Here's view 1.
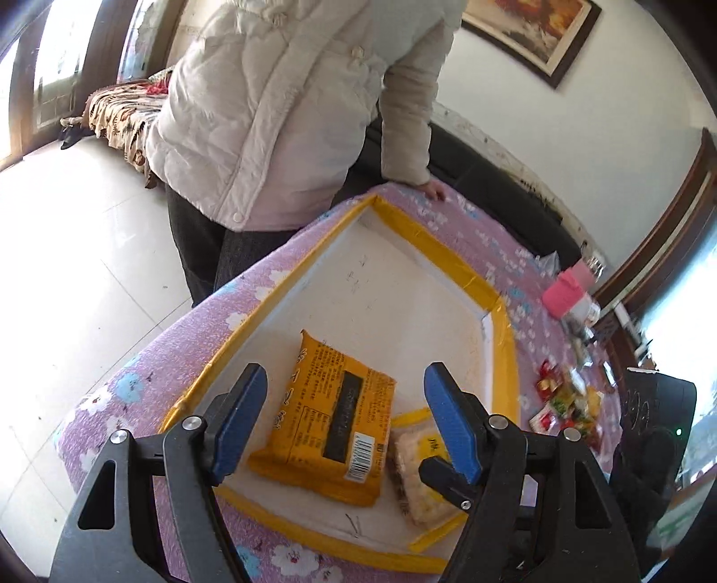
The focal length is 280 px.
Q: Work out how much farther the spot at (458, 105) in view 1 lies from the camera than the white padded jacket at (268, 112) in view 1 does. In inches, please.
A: 39.7 in
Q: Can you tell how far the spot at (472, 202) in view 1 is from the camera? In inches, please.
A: 53.5 in
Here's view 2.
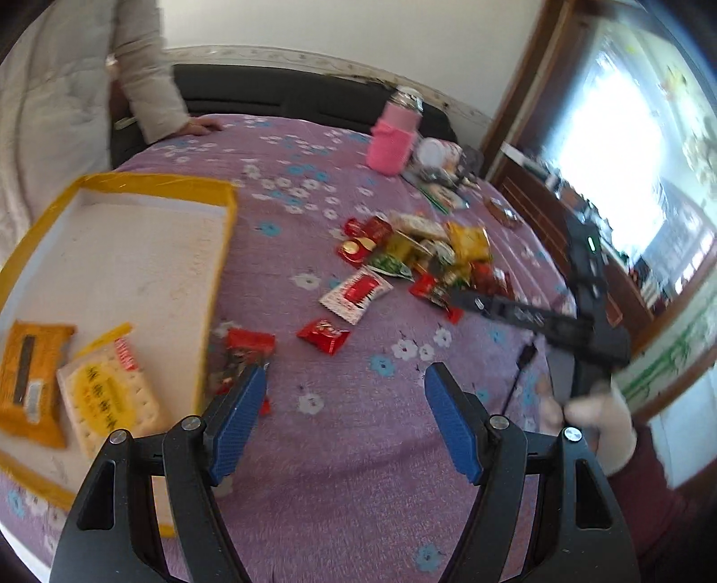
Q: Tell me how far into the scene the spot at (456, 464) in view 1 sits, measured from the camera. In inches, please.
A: 2.8 in
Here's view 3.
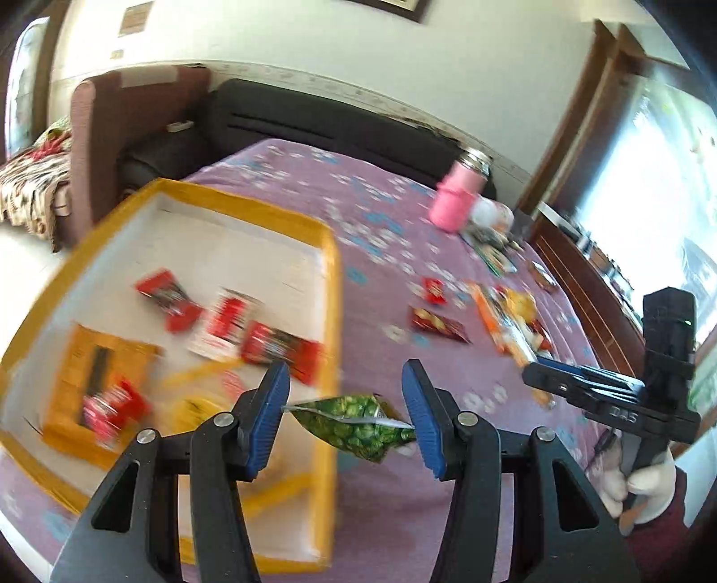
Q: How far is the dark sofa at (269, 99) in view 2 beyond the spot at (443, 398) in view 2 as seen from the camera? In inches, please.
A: 41.8 in
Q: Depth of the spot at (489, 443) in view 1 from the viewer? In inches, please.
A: 2.6 in
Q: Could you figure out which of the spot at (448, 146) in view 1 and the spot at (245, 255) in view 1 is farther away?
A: The spot at (448, 146) in view 1
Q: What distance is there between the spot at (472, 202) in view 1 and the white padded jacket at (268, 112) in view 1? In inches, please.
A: 54.0 in
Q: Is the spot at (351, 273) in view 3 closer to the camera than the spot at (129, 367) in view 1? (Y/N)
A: N
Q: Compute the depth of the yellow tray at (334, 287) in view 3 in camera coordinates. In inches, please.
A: 9.5 in
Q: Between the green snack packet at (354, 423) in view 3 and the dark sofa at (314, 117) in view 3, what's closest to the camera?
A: The green snack packet
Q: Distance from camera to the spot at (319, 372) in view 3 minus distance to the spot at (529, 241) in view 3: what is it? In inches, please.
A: -45.4 in
